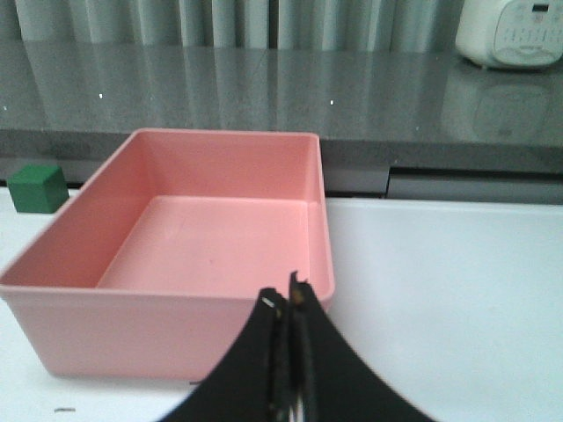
**Question:** In terms of distance from the camera, does the spot at pixel (487, 143) exceed the spot at pixel (120, 341)?
**Answer:** Yes.

**Question:** Given the spot at pixel (175, 306) and the spot at pixel (417, 166), return the one closer to the camera. Tell me briefly.
**Answer:** That's the spot at pixel (175, 306).

**Question:** Tell me the distance between the camera and the spot at pixel (377, 114). [cm] Tell me briefly.
**Answer:** 66.8 centimeters or so.

